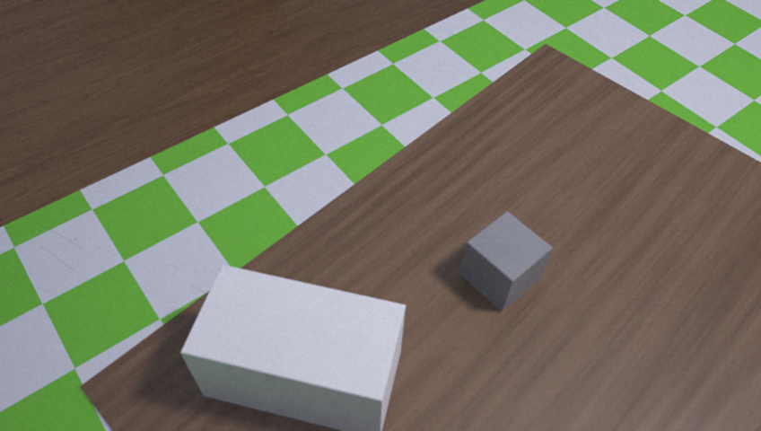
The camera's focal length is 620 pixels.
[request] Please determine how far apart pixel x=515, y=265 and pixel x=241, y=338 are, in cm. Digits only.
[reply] 11.0
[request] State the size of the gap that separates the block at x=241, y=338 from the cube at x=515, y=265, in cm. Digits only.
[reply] 4.5
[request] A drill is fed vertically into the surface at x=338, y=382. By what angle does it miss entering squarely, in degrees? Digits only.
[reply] 0
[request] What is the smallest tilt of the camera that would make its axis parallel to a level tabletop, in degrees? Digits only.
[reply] 52
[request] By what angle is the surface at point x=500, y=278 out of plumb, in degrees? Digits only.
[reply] 0
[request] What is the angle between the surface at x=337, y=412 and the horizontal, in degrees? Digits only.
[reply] 90
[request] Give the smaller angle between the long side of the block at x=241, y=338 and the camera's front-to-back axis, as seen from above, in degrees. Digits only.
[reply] 78
